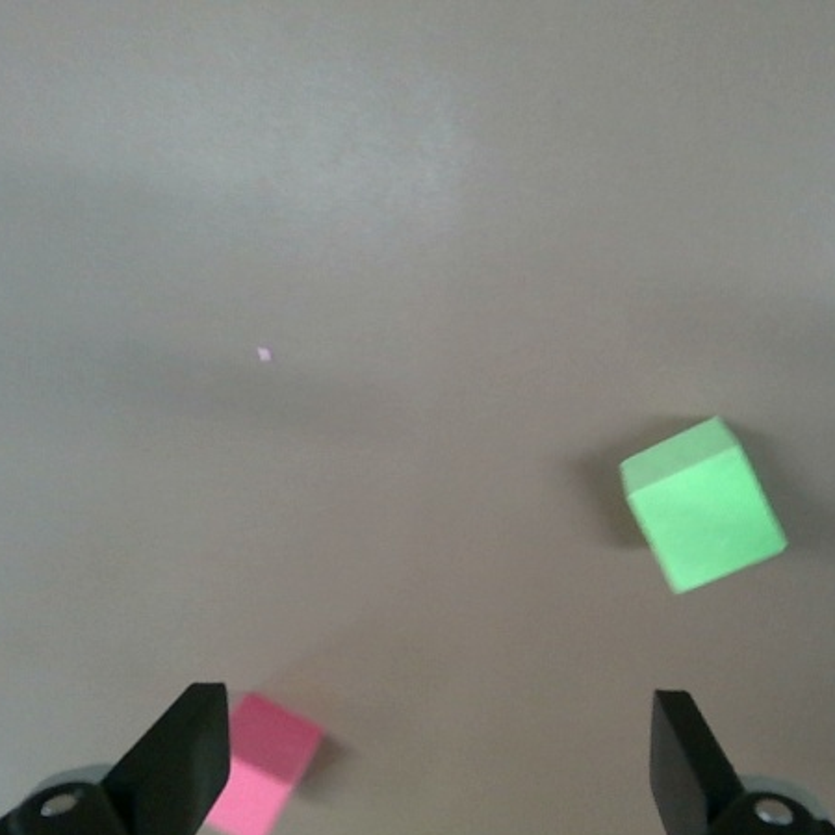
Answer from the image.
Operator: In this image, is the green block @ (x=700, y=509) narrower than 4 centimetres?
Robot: no
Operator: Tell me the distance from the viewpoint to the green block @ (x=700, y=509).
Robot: 35.5 centimetres or so.
